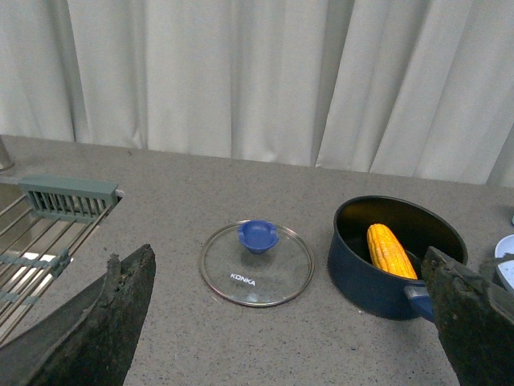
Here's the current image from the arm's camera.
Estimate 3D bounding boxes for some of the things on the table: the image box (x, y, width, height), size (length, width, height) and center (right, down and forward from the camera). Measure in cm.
glass pot lid: [200, 220, 114, 87]; [16.4, 15.6, 5.4]; [0.2, 8.1, 46.4] cm

